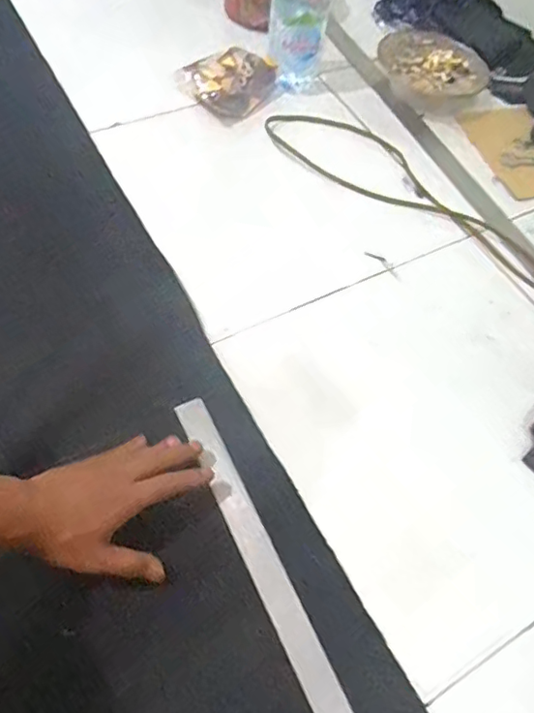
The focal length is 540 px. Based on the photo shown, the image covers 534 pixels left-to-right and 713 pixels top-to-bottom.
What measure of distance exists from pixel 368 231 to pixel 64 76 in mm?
741

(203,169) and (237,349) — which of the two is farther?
(203,169)

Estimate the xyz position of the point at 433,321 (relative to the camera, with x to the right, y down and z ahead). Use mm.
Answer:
(206, -44, 669)

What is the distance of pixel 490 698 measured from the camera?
1.523 feet

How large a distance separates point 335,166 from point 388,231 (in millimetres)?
138

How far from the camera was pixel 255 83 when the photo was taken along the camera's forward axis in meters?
0.829

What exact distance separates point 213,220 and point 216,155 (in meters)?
0.120

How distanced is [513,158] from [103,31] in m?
0.799

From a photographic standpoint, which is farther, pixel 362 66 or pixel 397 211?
pixel 362 66

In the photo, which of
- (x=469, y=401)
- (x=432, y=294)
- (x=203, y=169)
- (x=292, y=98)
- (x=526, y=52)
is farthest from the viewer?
(x=526, y=52)

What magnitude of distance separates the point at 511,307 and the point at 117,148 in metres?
0.562

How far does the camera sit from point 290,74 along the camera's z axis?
33.00 inches

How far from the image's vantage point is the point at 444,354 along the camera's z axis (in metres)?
0.648

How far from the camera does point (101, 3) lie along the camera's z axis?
40.53 inches

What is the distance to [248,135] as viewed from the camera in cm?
79.0

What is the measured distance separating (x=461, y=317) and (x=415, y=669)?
0.394 metres

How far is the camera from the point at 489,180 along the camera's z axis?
31.42 inches

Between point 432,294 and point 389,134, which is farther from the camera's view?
point 389,134

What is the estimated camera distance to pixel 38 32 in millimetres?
1001

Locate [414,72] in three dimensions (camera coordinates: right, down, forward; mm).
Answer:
(225, -433, 828)

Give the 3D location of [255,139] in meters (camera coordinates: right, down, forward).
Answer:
(-0.016, -0.315, 0.786)

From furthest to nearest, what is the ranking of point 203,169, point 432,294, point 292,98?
point 292,98 > point 203,169 > point 432,294

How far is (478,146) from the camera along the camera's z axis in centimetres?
83.0
